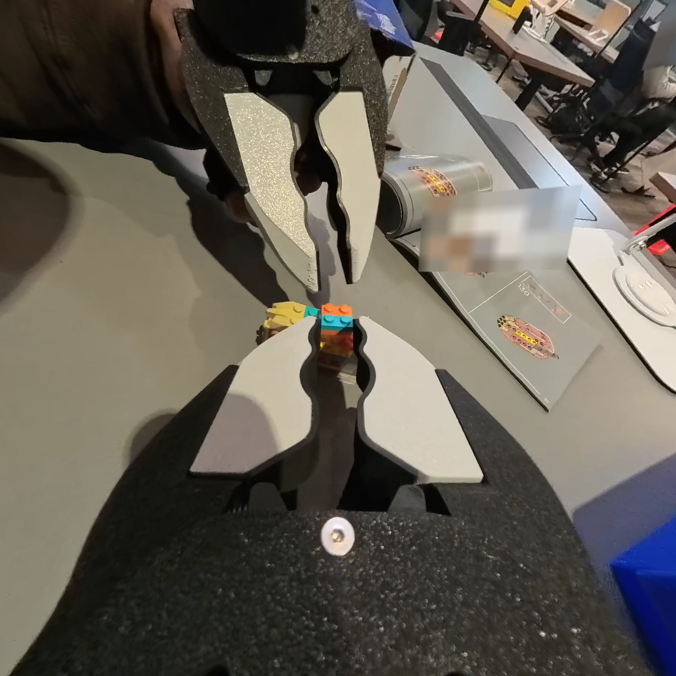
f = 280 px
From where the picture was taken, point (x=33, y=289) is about 156 mm away.
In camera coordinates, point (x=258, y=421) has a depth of 75 mm.
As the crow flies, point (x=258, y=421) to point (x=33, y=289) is 175 mm.
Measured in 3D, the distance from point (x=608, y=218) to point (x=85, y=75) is 631 mm.
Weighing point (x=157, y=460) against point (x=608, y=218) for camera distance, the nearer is point (x=157, y=460).
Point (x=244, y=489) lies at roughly 63 mm from the camera.
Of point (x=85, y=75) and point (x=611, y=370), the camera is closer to point (x=85, y=75).
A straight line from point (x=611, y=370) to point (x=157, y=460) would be 355 mm long.
